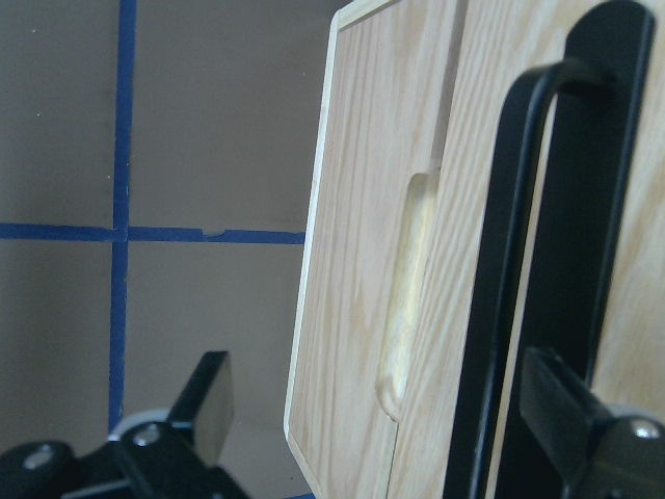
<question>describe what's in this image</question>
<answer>A wrist camera view of pale wooden panels, one with a black handle and another with a recessed slot, beside a grey surface marked with blue lines, with dark gripper fingers at the bottom.</answer>
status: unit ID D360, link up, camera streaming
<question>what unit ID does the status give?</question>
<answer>The unit ID is D360.</answer>
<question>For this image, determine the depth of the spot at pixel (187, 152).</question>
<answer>33.3 centimetres</answer>
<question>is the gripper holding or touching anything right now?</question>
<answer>Nothing clearly gripped</answer>
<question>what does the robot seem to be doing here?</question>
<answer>Possibly opening or closing a wooden door or drawer</answer>
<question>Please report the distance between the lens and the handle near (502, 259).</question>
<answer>13.5 centimetres</answer>
